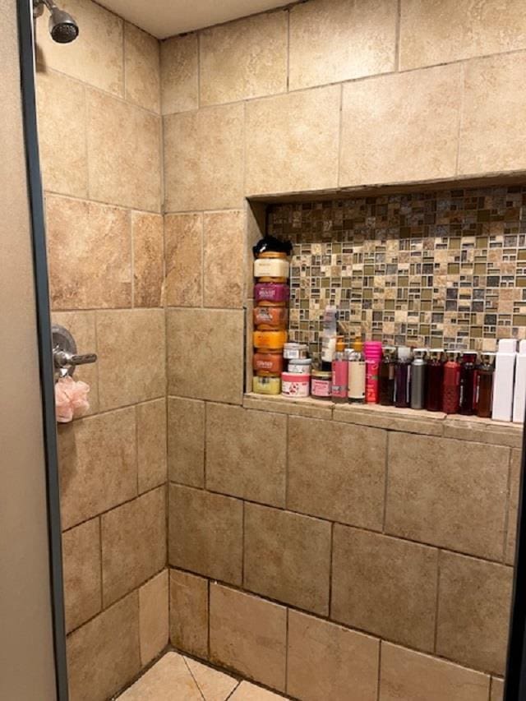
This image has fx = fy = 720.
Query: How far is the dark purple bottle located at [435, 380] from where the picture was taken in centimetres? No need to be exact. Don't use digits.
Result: one hundred ninety-two centimetres
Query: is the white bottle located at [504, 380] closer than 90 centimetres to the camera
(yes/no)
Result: no
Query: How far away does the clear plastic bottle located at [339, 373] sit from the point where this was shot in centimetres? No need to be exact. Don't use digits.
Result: two hundred two centimetres
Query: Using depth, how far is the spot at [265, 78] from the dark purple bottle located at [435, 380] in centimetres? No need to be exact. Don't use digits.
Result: ninety-six centimetres
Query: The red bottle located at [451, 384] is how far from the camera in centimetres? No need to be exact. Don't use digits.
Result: one hundred ninety centimetres
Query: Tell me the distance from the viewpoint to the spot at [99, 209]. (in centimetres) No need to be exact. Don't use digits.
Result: two hundred centimetres
